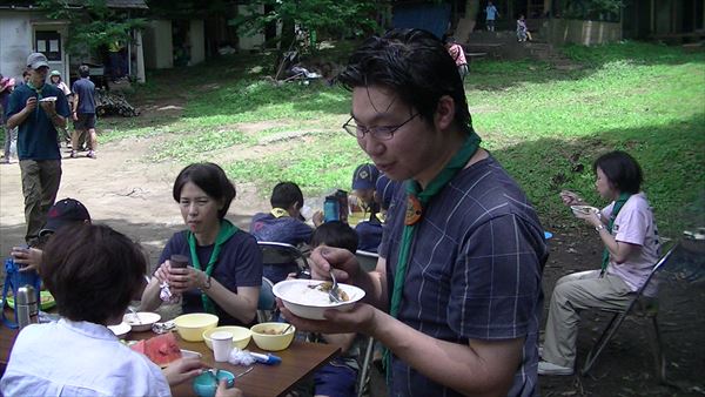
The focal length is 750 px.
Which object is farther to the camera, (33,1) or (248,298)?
(33,1)

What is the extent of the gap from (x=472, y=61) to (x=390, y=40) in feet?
74.6

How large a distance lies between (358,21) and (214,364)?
2039cm

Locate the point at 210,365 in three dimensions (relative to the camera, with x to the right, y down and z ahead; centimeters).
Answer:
(-52, 61, 274)

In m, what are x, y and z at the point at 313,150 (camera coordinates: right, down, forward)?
(-0.66, -0.79, 12.47)

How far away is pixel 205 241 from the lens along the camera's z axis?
3543mm

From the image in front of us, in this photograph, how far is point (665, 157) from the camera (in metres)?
9.72

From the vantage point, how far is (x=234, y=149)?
515 inches

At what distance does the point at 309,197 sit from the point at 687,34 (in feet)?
74.8

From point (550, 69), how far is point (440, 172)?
20928 mm

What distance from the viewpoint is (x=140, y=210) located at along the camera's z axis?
31.6ft

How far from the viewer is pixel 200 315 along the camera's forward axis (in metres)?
3.11

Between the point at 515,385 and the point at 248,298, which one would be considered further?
the point at 248,298

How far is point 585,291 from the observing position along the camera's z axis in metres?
4.45

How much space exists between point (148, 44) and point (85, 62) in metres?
5.56

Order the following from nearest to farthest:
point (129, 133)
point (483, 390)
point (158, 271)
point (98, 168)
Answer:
point (483, 390)
point (158, 271)
point (98, 168)
point (129, 133)

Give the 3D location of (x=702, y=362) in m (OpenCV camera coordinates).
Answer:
(2.18, 1.02, 4.68)

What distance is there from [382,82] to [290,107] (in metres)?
16.1

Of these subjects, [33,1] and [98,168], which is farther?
[33,1]

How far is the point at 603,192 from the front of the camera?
15.1 feet

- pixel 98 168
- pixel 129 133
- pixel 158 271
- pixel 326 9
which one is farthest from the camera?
pixel 326 9

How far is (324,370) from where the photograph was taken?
3.63m

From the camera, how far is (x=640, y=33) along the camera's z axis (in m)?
29.0
